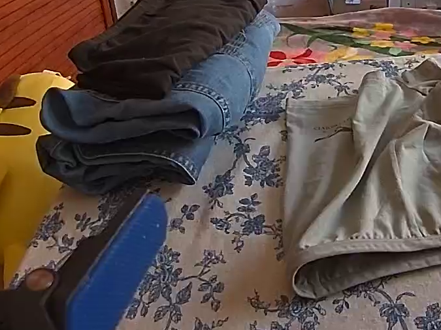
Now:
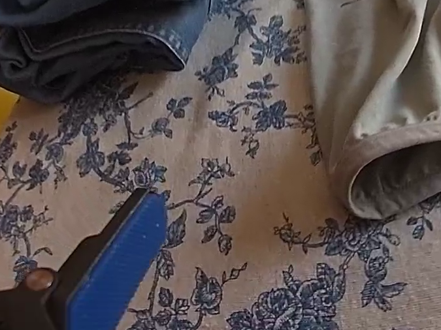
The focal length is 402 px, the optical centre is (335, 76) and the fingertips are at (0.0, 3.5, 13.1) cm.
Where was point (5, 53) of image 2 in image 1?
[62, 156]
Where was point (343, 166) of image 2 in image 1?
[290, 264]
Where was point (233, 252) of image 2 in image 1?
[220, 310]
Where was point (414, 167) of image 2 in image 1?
[341, 268]
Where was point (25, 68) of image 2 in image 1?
[76, 169]
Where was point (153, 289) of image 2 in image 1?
[167, 328]
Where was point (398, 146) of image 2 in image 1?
[325, 255]
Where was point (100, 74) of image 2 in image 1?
[131, 179]
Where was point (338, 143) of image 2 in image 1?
[291, 249]
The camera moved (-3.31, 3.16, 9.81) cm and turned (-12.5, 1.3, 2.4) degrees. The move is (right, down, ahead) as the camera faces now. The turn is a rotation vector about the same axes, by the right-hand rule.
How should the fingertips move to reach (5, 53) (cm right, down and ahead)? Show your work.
Same point in image 1: (62, 156)
Lens distortion: too large to triangulate
Depth by eye ≈ 18.9 cm
Right of the camera ≈ -20.8 cm
Down from the camera ≈ -1.5 cm
Offset = (right, down, depth) - fingertips = (-20.8, -1.5, 18.9) - (0.0, 3.5, 13.1) = (-20.8, -5.0, 5.8) cm
Between the fingers? no
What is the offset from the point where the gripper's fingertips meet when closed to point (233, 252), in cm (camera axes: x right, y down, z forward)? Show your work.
Same point in image 1: (220, 310)
Lens distortion: too large to triangulate
Depth by eye ≈ 15.5 cm
Right of the camera ≈ -4.3 cm
Down from the camera ≈ 7.4 cm
Offset = (right, down, depth) - fingertips = (-4.3, 7.4, 15.5) - (0.0, 3.5, 13.1) = (-4.3, 3.9, 2.4) cm
Between the fingers? no
